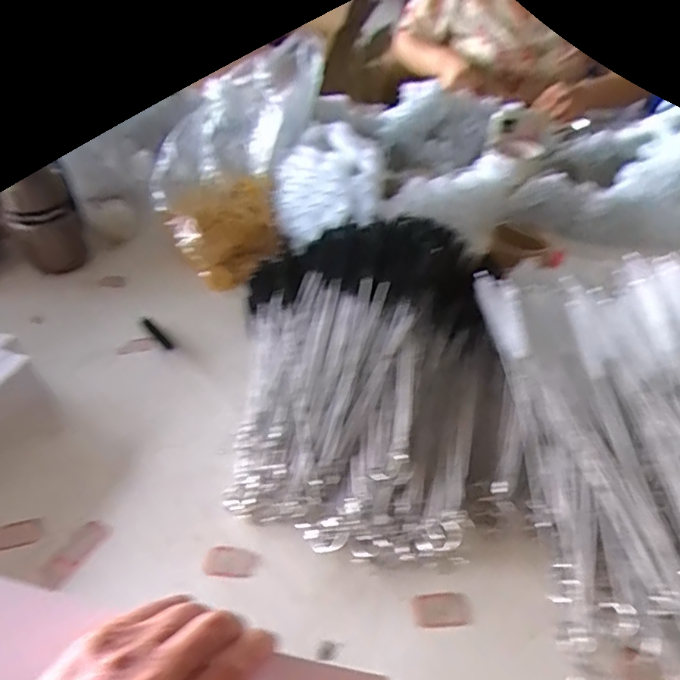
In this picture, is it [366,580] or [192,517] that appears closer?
[366,580]

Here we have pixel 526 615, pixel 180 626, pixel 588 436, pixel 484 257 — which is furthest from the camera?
pixel 484 257

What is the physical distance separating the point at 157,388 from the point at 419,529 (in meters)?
0.317

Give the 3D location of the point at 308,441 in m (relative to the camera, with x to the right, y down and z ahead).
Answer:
(-0.025, 0.082, 0.435)

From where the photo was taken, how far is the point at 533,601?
37.1 cm

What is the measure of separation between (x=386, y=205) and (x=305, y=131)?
190mm

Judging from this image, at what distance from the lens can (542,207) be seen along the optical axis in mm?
709

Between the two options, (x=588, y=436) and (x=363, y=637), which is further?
(x=588, y=436)

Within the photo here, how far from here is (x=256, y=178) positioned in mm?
663

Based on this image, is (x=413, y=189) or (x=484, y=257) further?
(x=413, y=189)

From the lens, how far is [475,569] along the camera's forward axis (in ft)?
1.287

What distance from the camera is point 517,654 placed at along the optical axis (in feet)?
1.158

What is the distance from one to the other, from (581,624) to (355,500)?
165 millimetres

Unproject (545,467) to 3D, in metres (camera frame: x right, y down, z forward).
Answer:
(0.160, 0.099, 0.419)

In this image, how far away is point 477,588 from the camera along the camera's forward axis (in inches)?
15.16

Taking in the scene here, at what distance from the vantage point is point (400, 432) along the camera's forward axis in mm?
434

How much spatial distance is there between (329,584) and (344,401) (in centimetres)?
14.1

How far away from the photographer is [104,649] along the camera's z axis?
0.893 ft

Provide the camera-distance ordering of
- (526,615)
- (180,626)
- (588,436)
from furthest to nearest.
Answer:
1. (588,436)
2. (526,615)
3. (180,626)

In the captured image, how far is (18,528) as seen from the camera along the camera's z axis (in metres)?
0.434

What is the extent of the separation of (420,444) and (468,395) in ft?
0.241

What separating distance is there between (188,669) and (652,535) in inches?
12.28

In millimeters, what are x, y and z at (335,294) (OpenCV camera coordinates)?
(-4, -44, 523)
